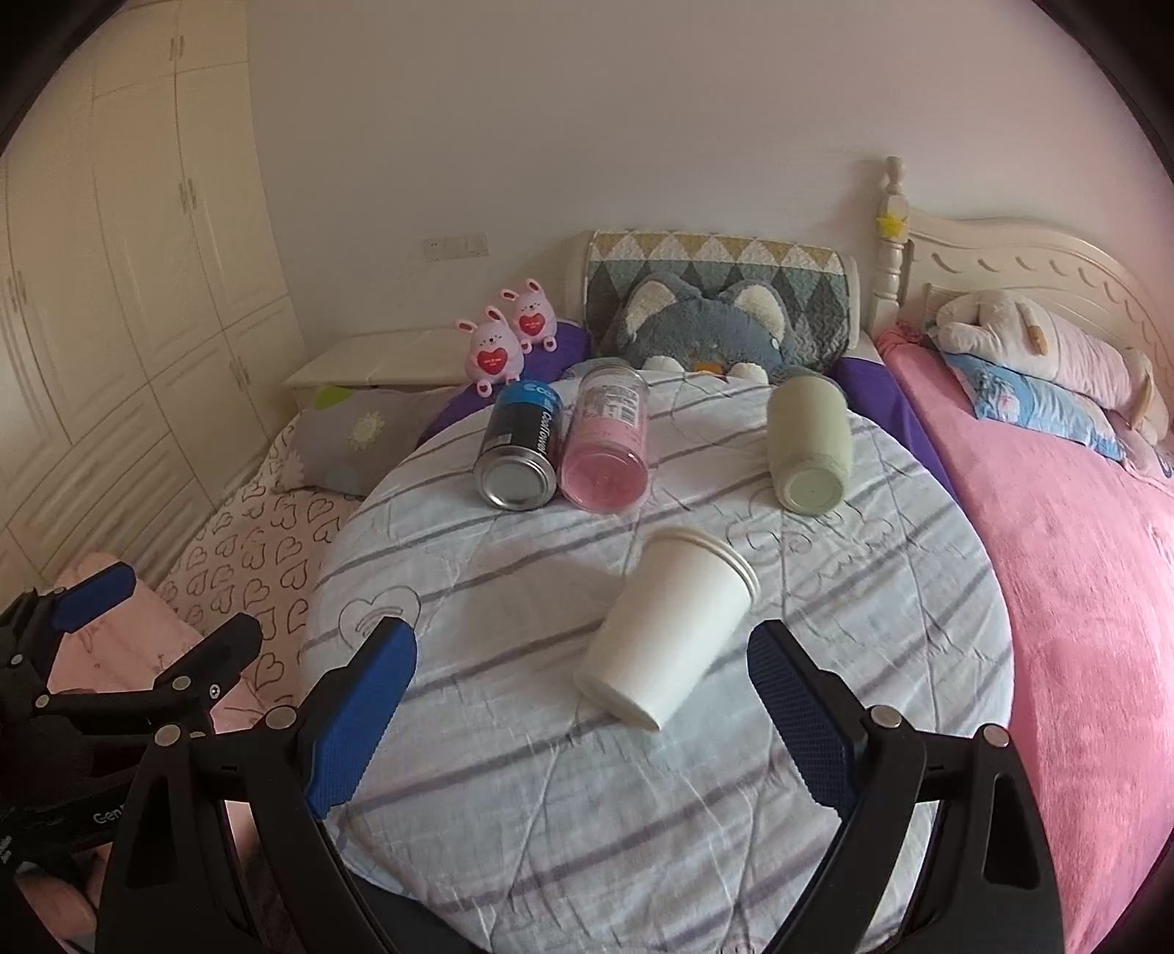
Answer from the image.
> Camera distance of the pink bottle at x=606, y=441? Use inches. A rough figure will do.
13in
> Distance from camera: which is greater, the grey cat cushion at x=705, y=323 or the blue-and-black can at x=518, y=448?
The grey cat cushion
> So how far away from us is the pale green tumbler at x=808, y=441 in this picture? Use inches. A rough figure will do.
12in
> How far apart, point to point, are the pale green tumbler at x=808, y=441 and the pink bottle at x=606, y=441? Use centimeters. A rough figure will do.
15cm
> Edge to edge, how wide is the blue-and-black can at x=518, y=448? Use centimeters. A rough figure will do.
6cm
